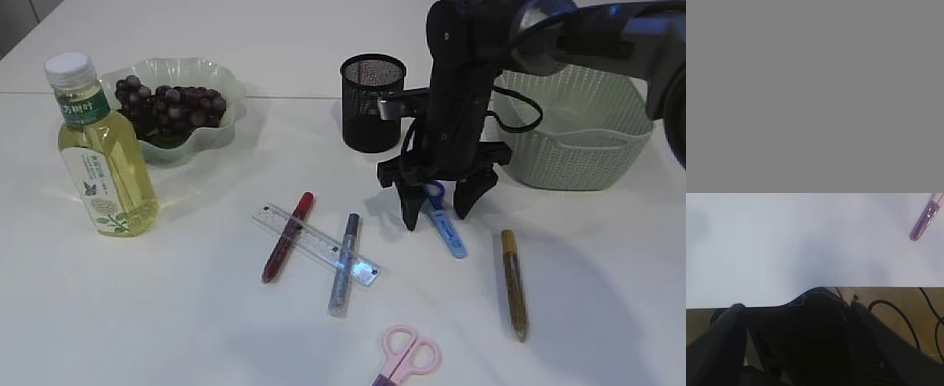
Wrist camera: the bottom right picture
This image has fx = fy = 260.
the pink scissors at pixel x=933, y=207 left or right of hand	right
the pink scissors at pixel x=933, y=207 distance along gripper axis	0.305 m
